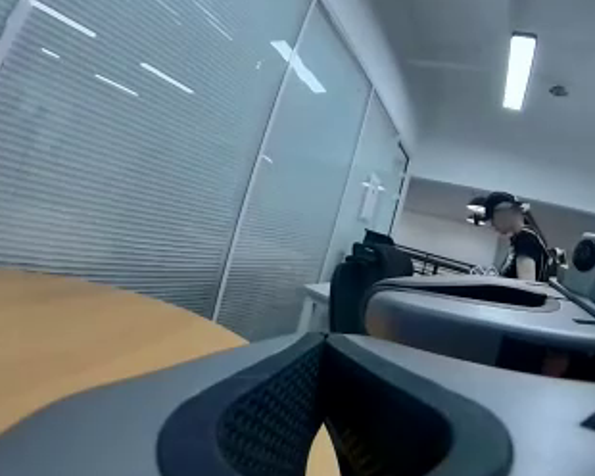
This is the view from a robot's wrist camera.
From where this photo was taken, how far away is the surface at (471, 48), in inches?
Approximately 94.7 inches
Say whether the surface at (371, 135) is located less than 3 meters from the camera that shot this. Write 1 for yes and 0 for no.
1
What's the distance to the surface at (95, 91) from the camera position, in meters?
Approximately 0.725 meters
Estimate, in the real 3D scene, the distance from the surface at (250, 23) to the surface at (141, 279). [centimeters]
Approximately 115.4 centimeters
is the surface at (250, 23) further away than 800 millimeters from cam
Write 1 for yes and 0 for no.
1
